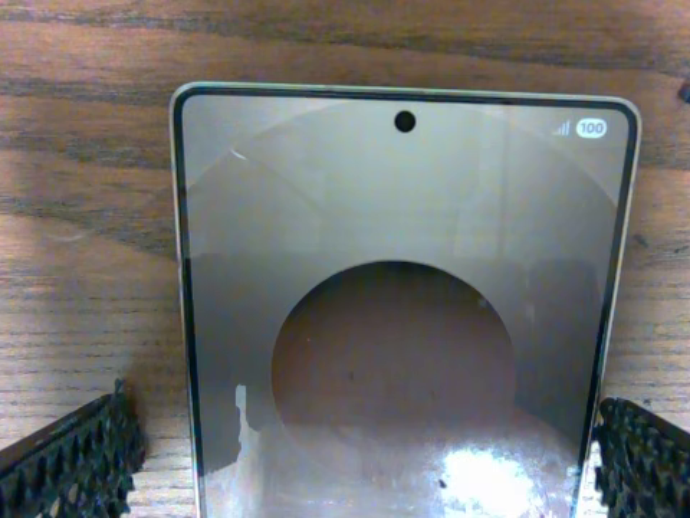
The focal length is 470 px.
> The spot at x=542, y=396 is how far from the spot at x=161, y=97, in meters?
0.092 meters.
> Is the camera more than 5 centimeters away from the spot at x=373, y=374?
Yes.
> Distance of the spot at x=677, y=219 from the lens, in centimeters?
8.6 centimeters.
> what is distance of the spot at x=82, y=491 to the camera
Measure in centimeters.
8.2 centimeters.
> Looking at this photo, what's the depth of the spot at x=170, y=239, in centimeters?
9.1 centimeters.
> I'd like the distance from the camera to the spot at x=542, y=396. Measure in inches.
3.6 inches.
